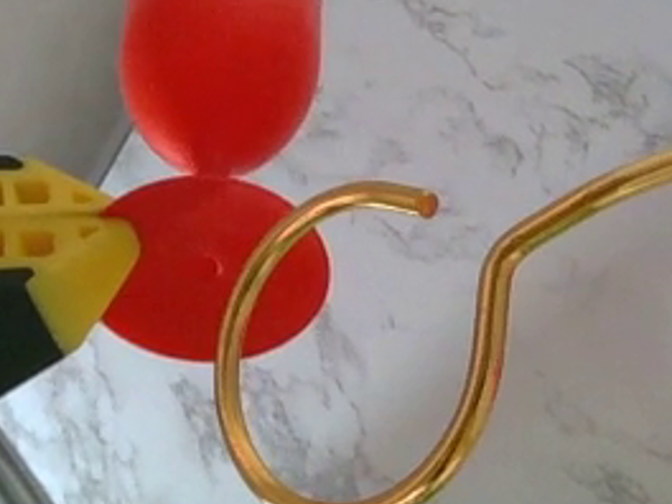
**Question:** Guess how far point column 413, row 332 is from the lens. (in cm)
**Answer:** 50.5 centimetres

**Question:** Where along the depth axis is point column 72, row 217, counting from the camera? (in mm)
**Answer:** 277 millimetres

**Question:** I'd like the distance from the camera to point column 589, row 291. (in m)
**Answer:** 0.459 metres

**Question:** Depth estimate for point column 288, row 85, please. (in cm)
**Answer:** 35.7 centimetres

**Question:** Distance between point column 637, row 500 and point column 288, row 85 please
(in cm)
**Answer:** 21.6 centimetres

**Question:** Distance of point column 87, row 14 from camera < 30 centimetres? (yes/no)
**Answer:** no

